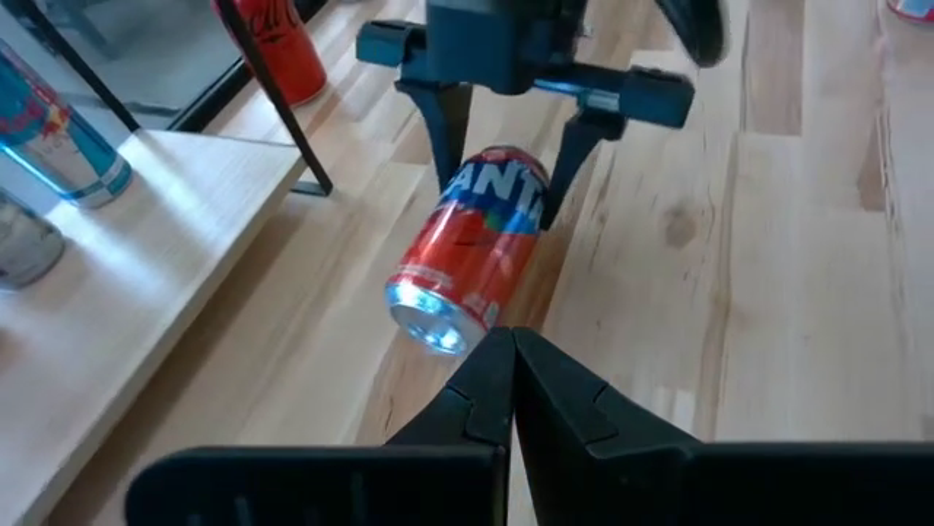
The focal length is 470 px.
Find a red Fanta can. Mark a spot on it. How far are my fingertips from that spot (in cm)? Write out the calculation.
Where the fingertips would meet: pixel (514, 350), depth ~ 11.0 cm
Red Fanta can: pixel (453, 284), depth ~ 24.0 cm
Forward = object depth - fingertip depth = 24.0 - 11.0 = 13.0 cm
Right of the fingertips ~ -1.9 cm
Down from the fingertips ~ -1.1 cm
Distance = sqrt(forward**2 + right**2 + down**2) = sqrt(13.0**2 + (-1.9)**2 + (-1.1)**2) = 13.2 cm
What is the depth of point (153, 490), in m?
0.035
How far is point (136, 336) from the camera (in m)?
0.285
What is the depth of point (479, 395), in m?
0.071
